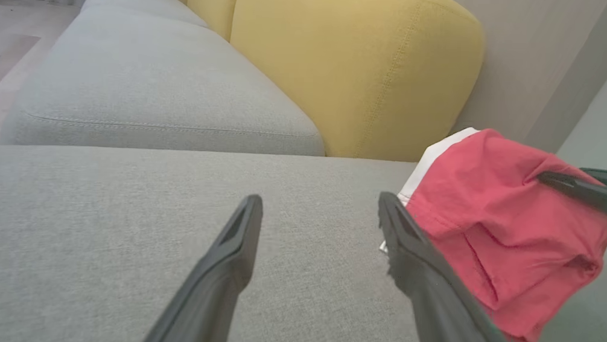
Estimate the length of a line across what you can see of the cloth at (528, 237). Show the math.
True span: about 17.4 cm
Edge pixels: (429, 147), (583, 286)
Apparent span = sqrt((583 - 429)^2 + (286 - 147)^2) = 207 px
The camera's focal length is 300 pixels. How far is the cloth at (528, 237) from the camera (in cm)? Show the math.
Depth = focal length * true span / apparent span = 300 * 17.4 / 207 = 25.2 cm
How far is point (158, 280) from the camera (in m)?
0.192
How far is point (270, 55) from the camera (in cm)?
101.2
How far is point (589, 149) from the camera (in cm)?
75.2
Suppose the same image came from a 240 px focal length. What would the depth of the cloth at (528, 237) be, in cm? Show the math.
Depth = focal length * true span / apparent span = 240 * 17.4 / 207 = 20.2 cm
